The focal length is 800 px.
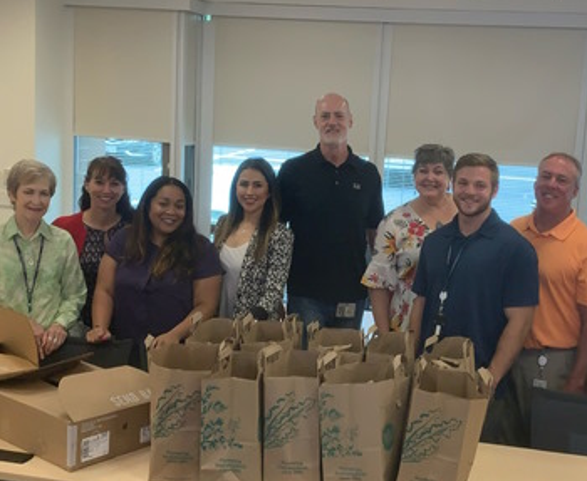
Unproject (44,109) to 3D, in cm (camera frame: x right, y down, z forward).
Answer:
(-186, -98, 612)

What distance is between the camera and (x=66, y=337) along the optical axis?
10.1 ft

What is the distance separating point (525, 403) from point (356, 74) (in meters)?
3.63

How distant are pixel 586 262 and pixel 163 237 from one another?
5.44ft

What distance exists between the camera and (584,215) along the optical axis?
5.80m

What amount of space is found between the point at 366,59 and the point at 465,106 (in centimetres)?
84

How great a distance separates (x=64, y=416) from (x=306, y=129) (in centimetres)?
429

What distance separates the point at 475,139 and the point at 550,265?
122 inches

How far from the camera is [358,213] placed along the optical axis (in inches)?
146

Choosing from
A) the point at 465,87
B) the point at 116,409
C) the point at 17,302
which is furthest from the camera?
the point at 465,87

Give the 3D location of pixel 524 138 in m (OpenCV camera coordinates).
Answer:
(1.71, -0.76, 5.80)

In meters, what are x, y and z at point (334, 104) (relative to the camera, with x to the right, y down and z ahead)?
(0.19, -0.62, 3.65)

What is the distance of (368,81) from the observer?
19.9 feet

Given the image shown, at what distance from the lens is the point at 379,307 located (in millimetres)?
3427

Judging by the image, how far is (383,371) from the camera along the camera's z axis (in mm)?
2038

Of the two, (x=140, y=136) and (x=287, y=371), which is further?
(x=140, y=136)

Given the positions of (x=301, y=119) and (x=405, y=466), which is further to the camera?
(x=301, y=119)

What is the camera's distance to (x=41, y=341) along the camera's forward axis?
2.97 meters

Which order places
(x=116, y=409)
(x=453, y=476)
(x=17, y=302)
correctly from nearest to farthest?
1. (x=453, y=476)
2. (x=116, y=409)
3. (x=17, y=302)

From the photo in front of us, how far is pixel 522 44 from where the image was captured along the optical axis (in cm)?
573

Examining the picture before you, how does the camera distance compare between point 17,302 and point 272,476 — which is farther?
point 17,302

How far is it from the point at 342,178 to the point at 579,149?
2.76 m

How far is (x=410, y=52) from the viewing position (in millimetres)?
5953
